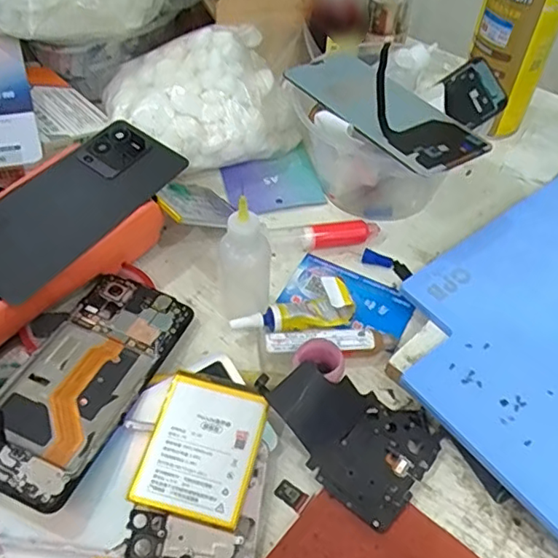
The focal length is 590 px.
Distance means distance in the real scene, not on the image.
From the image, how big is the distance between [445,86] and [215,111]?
179mm

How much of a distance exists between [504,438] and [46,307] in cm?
29.5

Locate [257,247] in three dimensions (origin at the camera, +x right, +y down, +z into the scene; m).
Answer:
(-0.013, -0.020, 0.365)

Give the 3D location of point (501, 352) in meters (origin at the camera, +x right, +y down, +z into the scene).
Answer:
(0.139, 0.046, 0.368)

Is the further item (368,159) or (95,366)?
(368,159)

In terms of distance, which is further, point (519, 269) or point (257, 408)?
point (519, 269)

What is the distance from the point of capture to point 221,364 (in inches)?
14.47

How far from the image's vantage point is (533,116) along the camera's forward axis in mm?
572

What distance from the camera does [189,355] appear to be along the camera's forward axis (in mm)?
389

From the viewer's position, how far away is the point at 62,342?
0.373 meters

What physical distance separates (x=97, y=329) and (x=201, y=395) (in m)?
0.085

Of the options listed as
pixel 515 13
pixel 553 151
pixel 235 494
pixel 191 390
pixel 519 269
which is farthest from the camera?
pixel 553 151

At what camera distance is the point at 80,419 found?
13.41 inches

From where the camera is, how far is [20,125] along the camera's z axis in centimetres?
43.3

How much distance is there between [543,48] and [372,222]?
0.663 feet

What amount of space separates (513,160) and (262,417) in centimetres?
34.1

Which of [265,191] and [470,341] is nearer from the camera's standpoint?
[470,341]

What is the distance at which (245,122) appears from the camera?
468mm

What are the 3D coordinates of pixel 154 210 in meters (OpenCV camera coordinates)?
(-0.086, -0.048, 0.406)

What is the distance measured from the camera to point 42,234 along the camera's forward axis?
422mm

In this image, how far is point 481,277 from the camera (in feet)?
1.332

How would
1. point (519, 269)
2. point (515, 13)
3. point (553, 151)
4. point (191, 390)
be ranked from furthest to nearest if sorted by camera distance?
point (553, 151) → point (515, 13) → point (519, 269) → point (191, 390)

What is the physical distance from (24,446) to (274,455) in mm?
140
